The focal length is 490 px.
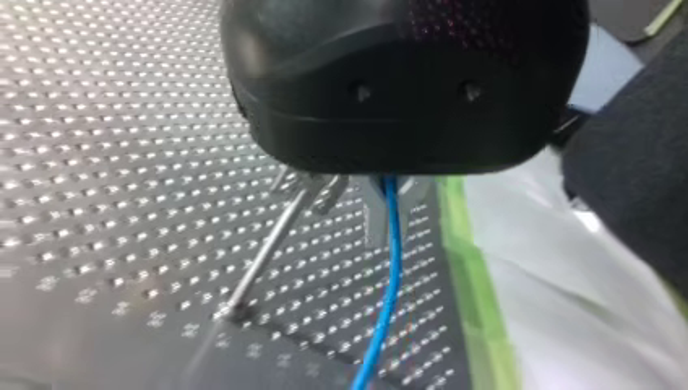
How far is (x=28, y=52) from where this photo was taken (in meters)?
0.386

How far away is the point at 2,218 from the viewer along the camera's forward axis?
281 mm

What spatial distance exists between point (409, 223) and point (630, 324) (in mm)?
317

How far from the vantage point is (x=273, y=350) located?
309 millimetres

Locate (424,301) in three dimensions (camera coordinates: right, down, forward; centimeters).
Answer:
(6.3, 7.7, 41.7)

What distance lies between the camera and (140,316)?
0.282m

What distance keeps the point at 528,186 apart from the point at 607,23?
67.6 cm

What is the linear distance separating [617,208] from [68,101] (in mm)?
773

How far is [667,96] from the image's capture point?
752 millimetres

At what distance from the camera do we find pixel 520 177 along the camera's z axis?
0.768 m

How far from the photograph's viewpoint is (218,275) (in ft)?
1.076

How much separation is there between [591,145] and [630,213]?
0.132m

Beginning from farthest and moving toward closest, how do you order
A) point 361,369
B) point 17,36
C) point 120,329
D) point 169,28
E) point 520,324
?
point 169,28 > point 520,324 > point 17,36 > point 361,369 > point 120,329

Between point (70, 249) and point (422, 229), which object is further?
point (422, 229)

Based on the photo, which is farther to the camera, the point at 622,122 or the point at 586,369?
the point at 622,122

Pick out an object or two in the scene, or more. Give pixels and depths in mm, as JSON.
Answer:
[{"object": "thin metal post", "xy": [263, 251], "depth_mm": 280}]

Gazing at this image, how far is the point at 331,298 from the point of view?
1.199 feet

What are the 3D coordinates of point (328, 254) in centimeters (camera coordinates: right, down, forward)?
(-1.7, 3.5, 39.8)
